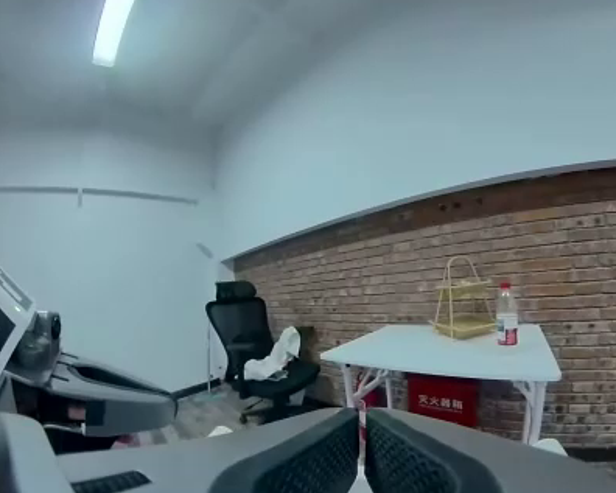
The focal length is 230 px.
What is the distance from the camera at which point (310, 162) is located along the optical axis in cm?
168.4

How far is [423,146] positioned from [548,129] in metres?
0.575

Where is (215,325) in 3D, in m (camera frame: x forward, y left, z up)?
(1.607, 0.673, -0.534)

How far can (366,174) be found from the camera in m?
1.322

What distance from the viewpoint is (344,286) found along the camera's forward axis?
154.3cm

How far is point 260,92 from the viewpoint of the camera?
235.2 centimetres

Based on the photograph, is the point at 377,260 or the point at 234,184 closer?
the point at 377,260

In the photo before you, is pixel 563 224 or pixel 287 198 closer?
pixel 563 224

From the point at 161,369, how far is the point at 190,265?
3.780 ft

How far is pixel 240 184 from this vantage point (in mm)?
2456

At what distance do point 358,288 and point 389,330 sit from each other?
0.393 metres

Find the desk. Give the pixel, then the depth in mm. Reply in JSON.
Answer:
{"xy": [444, 347], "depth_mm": 675}

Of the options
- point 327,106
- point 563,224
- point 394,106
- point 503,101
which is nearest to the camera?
point 563,224

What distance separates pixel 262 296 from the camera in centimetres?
231.3

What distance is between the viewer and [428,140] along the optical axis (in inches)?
41.66

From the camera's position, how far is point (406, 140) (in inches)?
45.23

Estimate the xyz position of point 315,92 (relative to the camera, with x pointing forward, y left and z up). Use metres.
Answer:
(1.727, -0.012, 1.172)

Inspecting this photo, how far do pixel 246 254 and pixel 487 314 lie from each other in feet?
7.214
